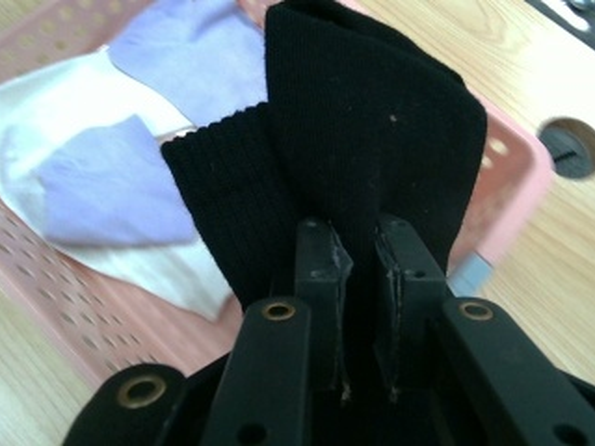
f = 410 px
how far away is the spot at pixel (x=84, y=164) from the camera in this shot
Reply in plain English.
24.9 centimetres.
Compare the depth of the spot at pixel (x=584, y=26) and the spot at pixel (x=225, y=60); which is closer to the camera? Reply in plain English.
That's the spot at pixel (x=225, y=60).
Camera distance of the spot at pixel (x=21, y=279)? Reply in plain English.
Maybe 17.6 centimetres.
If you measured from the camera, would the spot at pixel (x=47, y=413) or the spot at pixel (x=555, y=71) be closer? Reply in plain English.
That would be the spot at pixel (x=47, y=413).
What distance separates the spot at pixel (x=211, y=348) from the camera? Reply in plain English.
I'd estimate 23.9 centimetres.
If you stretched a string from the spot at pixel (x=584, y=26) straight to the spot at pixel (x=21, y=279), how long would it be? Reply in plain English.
That's roughly 133.3 centimetres.
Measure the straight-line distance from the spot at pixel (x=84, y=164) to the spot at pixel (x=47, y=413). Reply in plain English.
I'd say 14.4 centimetres.
